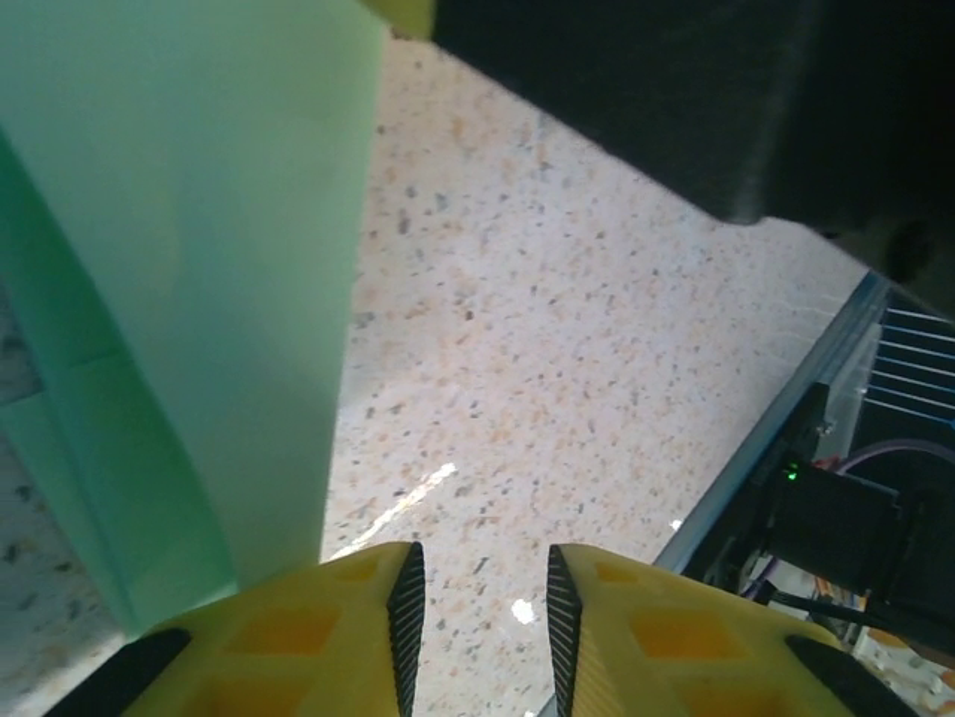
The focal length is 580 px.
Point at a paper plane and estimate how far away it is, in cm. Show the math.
Location: (194, 268)
Endpoints: (15, 317), (348, 317)
Apparent size = 348 - 15 = 333 px
Actual size ≈ 4.6 cm
Depth = focal length * actual size / apparent size = 580 * 4.6 / 333 = 8.0 cm
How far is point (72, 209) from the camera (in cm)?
6.9
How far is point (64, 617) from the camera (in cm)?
8.1
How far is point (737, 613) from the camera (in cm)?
6.7
